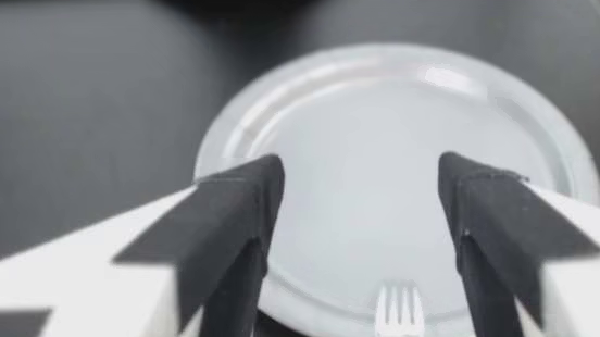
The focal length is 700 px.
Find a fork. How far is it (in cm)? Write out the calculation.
Location: (399, 324)
Opposite edges: (375, 333), (423, 333)
Apparent size = 423 - 375 = 48 px
Real size: about 2.5 cm
Distance = focal length * real size / apparent size = 700 * 2.5 / 48 = 36.5 cm
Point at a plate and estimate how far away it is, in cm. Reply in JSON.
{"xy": [361, 119], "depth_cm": 50.1}
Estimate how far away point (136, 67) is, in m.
0.545
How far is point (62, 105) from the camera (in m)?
0.514
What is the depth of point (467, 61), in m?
0.531
